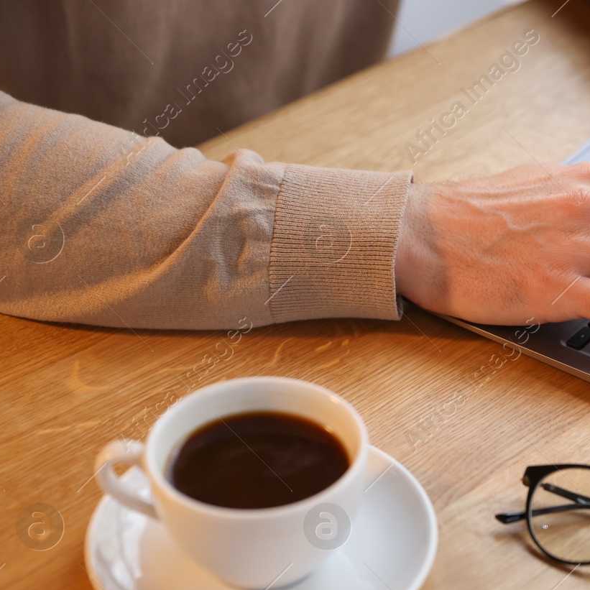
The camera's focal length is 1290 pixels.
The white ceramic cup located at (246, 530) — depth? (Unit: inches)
19.9 inches from the camera.
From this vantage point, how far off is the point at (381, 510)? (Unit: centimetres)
I'd estimate 57.6 centimetres.
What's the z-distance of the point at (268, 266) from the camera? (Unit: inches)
Approximately 26.2 inches.
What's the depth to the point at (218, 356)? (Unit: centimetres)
It's roughly 66.9 centimetres from the lens.
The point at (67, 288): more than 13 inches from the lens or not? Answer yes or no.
Yes
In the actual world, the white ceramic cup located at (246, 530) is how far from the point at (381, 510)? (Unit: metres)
Close to 0.086 metres.
